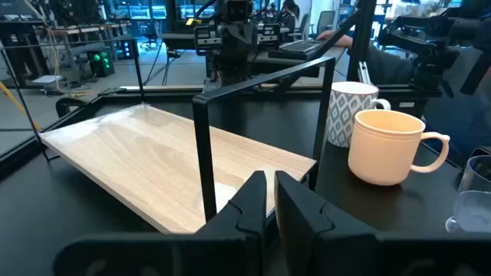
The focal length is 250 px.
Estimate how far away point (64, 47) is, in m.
4.463
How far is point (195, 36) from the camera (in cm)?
50.2
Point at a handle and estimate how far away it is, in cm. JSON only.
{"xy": [443, 138], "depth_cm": 31.9}
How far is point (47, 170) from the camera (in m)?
0.410
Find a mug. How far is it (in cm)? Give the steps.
Pixel: (389, 135)
Edge pixels: (351, 142), (446, 158)
Size in the image = sqrt((446 - 351)^2 + (158 - 142)^2) = 96 px
Actual size: about 12.7 cm
Depth = focal length * actual size / size in the image = 250 * 12.7 / 96 = 33.1 cm
